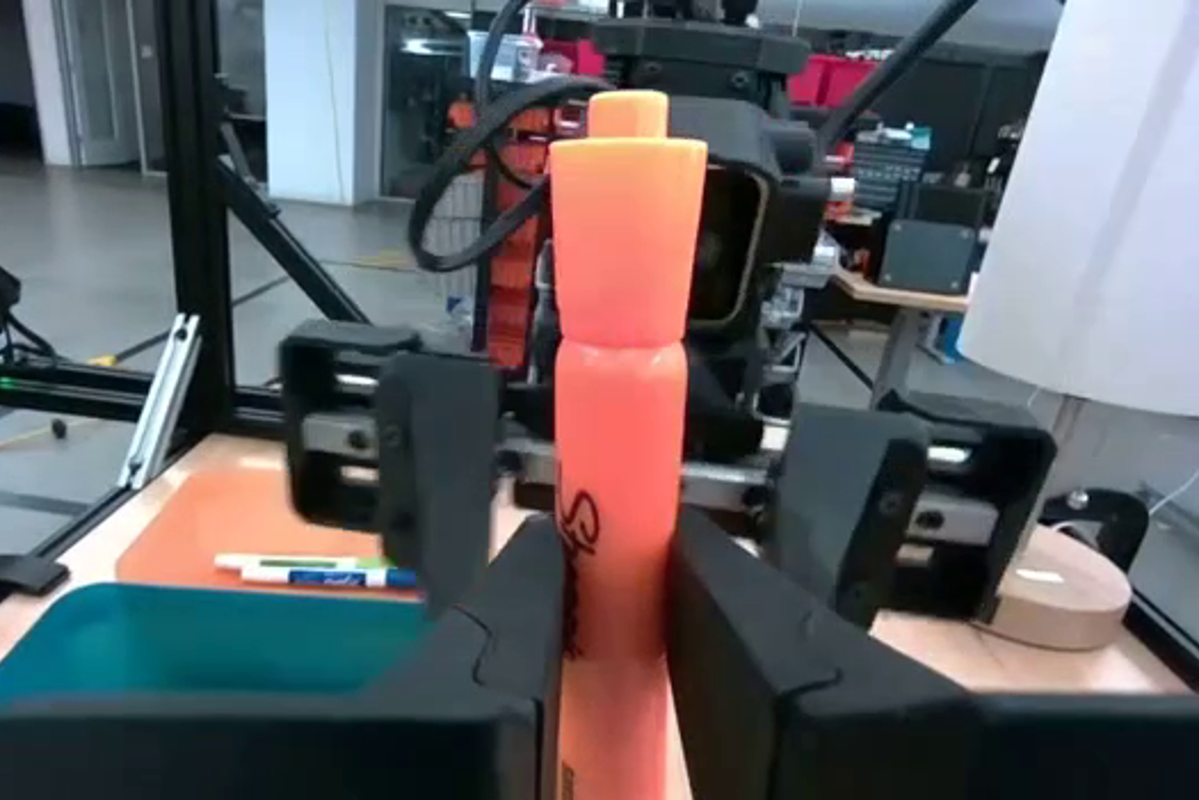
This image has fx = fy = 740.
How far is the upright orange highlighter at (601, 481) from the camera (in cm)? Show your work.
Real size ≈ 1.5 cm
Opposite edges: (556, 481), (679, 481)
Size in pixels = 679 - 556 = 123 px
Depth = focal length × real size / size in pixels = 740 × 1.5 / 123 = 9.0 cm
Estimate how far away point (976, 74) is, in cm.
347.4
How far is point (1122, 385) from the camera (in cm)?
41.0
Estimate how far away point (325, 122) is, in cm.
477.8
